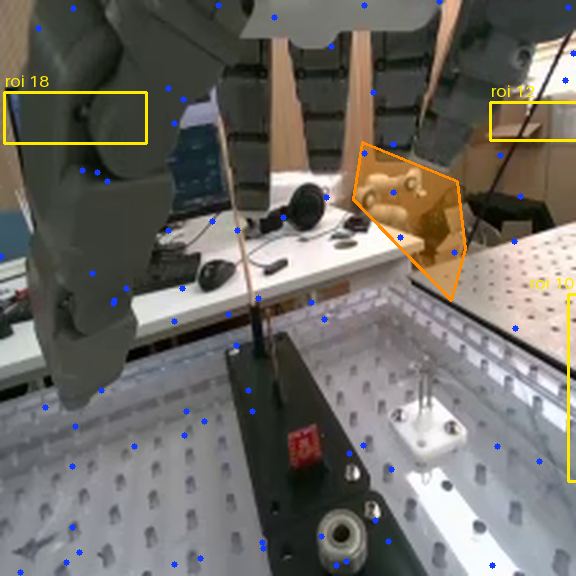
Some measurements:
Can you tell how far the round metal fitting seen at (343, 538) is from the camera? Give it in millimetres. 173
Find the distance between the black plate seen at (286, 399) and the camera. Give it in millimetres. 285
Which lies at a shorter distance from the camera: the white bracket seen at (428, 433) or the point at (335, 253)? white bracket seen at (428, 433)
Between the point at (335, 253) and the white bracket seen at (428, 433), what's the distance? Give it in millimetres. 613
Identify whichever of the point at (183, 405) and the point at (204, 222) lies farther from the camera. point at (204, 222)
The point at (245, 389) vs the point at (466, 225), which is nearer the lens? point at (245, 389)
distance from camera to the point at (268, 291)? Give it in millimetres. 721
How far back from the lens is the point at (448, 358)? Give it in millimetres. 311
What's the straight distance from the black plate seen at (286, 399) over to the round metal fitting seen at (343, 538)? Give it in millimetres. 118
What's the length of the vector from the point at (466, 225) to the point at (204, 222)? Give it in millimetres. 2004
